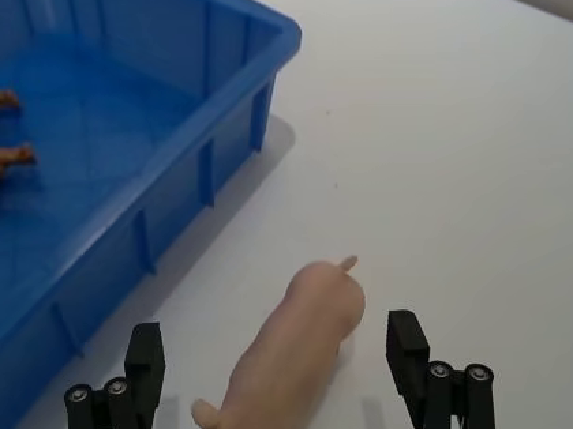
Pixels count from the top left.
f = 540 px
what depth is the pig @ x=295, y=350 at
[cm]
approximately 18.1 centimeters
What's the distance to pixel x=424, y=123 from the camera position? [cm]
approximately 33.3 centimeters
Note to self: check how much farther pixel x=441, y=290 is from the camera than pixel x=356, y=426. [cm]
approximately 4.5 centimeters
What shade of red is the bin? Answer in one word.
Blue
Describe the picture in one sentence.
A pinkish toy animal lies on a white surface between two black gripper fingers, beside a blue plastic bin with brown objects partly visible inside.
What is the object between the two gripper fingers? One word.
Toy
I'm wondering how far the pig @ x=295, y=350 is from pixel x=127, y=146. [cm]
approximately 15.7 centimeters
